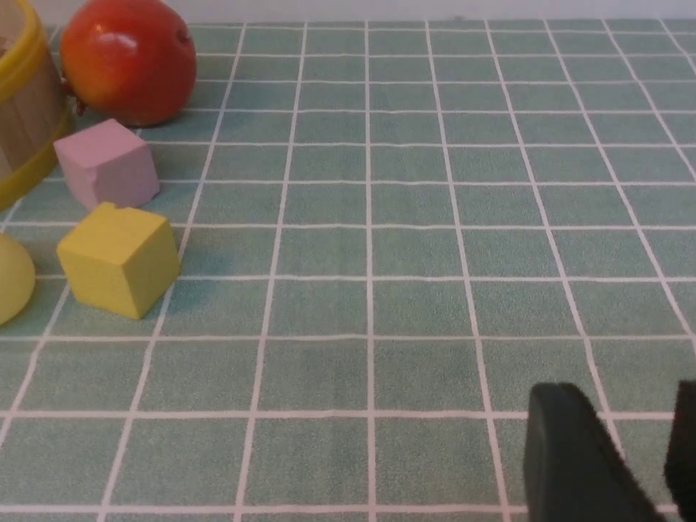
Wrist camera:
How far is the point at (406,102) from where the picture was taken?
[A] 0.283 metres [B] 0.454 metres
[B]
Please tell me the depth of the point at (29,436) as seen from the camera.
[A] 0.152 metres [B] 0.265 metres [C] 0.087 metres [D] 0.464 metres
[B]
Guess how far the point at (490,473) is from the lens.
[A] 0.248 metres [B] 0.522 metres
[A]
